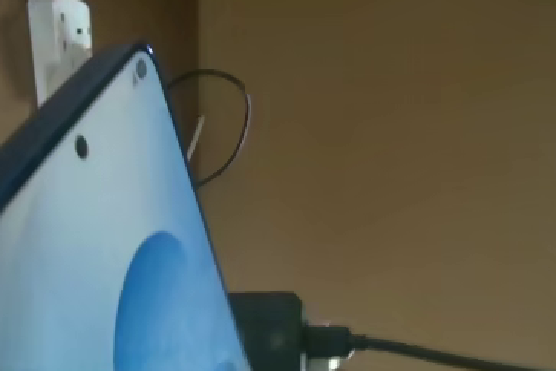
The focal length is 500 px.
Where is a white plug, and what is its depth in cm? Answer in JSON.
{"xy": [58, 20], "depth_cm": 41.1}
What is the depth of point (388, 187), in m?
0.78
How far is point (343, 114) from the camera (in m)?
0.77
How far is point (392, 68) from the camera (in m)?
0.72
